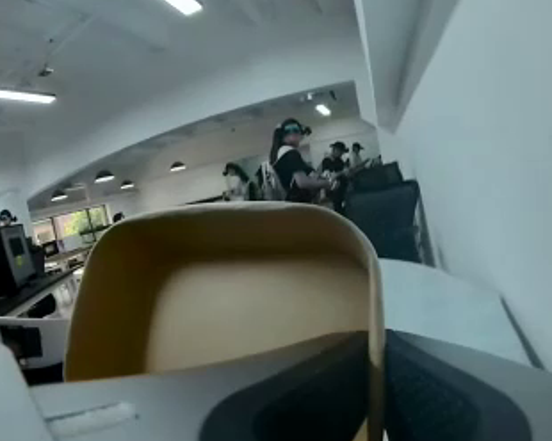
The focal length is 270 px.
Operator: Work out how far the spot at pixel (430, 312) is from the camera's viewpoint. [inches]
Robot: Around 18.5 in.
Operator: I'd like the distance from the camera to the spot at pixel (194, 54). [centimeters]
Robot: Around 383.1 cm.
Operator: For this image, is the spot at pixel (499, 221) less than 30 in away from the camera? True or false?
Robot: True.
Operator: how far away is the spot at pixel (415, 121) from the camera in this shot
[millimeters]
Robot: Around 1110 mm.
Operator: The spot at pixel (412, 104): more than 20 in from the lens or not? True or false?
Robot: True.
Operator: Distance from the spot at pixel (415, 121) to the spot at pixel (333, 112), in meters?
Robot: Around 6.523 m.
